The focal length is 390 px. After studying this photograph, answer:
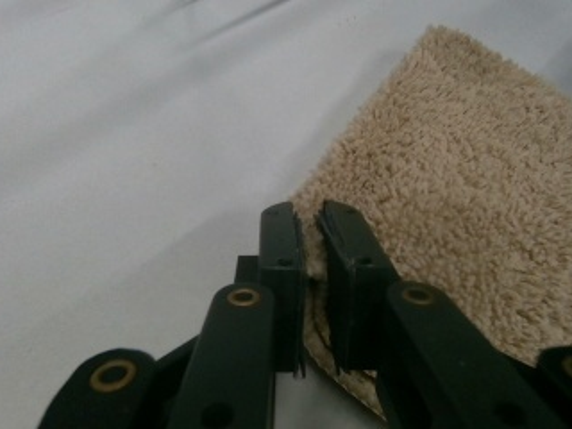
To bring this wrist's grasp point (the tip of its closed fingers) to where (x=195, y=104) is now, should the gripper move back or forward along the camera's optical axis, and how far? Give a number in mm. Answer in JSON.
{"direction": "forward", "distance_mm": 22}

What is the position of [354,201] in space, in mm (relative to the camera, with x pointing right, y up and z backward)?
(18, 3, -102)

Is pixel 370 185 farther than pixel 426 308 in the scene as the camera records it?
Yes

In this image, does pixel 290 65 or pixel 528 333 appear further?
pixel 290 65

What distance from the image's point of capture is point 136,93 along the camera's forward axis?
5.24 inches

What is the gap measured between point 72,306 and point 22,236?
0.03 metres

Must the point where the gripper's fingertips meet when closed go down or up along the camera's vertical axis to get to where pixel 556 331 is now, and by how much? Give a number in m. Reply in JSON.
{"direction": "down", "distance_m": 0.019}

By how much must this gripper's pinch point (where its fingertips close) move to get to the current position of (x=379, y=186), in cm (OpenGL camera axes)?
(2.0, 1.5, 1.1)

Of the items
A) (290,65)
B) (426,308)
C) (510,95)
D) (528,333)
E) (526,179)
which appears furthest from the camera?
(290,65)

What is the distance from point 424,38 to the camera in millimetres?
139

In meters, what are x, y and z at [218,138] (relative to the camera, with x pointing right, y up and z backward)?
(-0.023, 0.026, -0.131)

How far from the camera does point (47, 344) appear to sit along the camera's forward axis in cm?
9.4

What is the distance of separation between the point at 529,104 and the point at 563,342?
7.8cm

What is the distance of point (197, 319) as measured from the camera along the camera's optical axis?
0.10 meters

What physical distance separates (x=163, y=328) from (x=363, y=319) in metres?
0.06

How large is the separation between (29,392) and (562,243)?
5.36 inches

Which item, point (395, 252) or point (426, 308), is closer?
point (426, 308)

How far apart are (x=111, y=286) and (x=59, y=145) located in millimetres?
51

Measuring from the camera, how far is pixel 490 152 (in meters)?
0.12

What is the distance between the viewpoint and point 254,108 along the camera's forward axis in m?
0.14

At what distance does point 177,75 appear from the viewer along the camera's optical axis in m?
0.14

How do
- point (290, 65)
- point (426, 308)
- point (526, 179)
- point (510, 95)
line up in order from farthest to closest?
point (290, 65) → point (510, 95) → point (526, 179) → point (426, 308)

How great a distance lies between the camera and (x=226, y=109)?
0.14 meters

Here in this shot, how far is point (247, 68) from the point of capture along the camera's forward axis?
14.7 centimetres

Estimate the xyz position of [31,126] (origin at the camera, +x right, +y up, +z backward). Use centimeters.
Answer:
(-8.2, 2.8, -12.0)

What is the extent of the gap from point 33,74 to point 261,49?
0.273ft

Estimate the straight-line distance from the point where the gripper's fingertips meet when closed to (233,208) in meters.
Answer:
0.02
